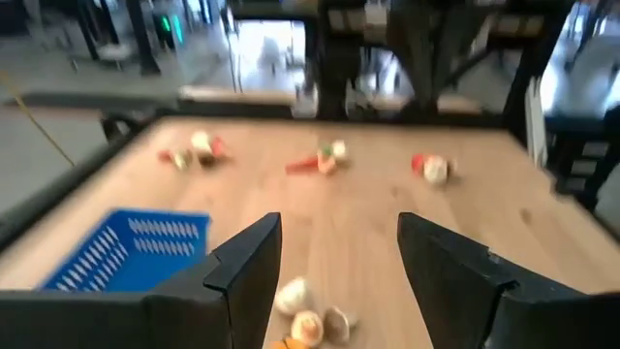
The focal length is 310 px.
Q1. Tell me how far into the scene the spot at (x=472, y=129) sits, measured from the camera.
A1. about 2.1 feet

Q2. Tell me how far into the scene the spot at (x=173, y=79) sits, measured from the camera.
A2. about 11.3 feet

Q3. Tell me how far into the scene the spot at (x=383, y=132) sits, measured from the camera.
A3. about 2.0 feet

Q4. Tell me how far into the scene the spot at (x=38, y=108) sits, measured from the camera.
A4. about 9.0 feet

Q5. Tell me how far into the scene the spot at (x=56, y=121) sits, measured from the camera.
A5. about 8.3 feet

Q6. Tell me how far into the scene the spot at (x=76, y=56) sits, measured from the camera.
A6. about 12.8 feet

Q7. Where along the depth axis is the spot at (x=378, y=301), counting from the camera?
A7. about 1.0 feet

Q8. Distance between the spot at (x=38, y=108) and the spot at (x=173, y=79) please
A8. about 4.0 feet

